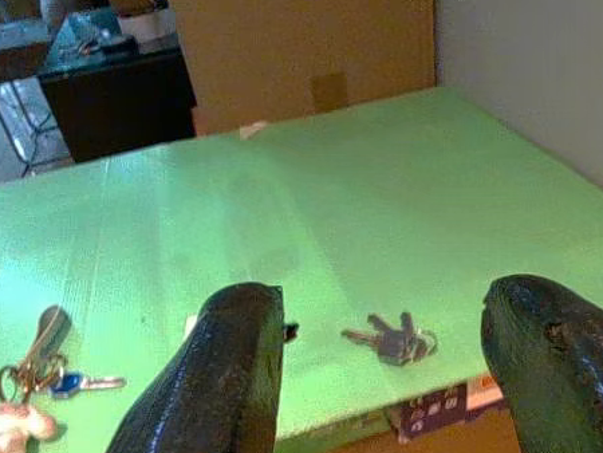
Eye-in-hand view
The distance separating the surface at (292, 278) and the surface at (480, 397) is roughly 16.6 centimetres.
The distance separating the surface at (307, 270) and the surface at (412, 260) is roughly 8.3 centimetres.
The distance separating the surface at (280, 31) and the surface at (241, 436) is roughly 63.6 centimetres.
Subtracting the depth of the surface at (241, 436) from that of the surface at (307, 270) gives 37.1 centimetres.
From the look of it, the surface at (280, 31) is 64.8 centimetres from the camera.
